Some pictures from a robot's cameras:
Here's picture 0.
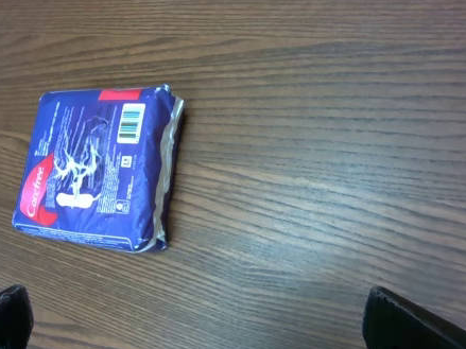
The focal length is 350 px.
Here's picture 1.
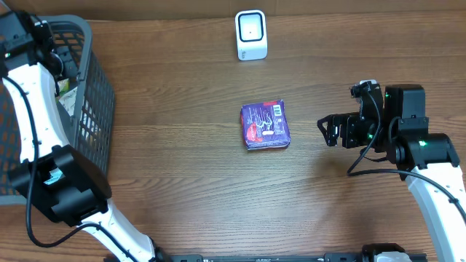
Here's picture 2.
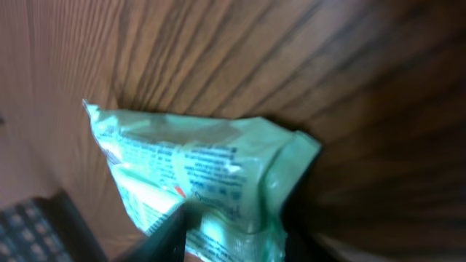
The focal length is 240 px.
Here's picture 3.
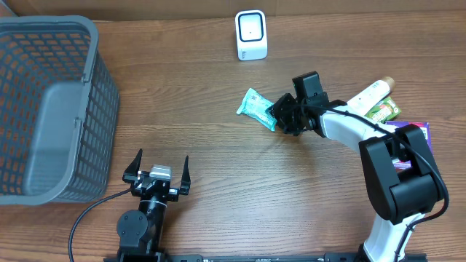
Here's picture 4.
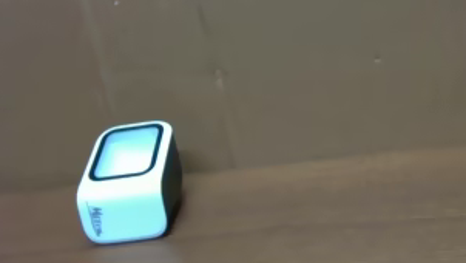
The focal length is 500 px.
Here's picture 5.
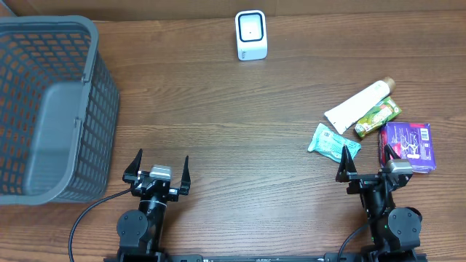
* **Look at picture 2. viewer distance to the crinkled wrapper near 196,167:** 3.4 inches
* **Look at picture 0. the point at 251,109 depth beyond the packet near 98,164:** 1.9 inches
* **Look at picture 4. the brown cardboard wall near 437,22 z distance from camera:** 21.5 inches
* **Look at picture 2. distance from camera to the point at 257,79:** 3.2 inches
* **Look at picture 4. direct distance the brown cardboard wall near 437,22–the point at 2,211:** 23.1 inches
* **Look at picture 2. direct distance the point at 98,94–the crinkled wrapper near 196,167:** 4.7 inches
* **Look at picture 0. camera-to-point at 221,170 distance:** 11.6 inches
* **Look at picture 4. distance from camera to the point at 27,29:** 26.2 inches
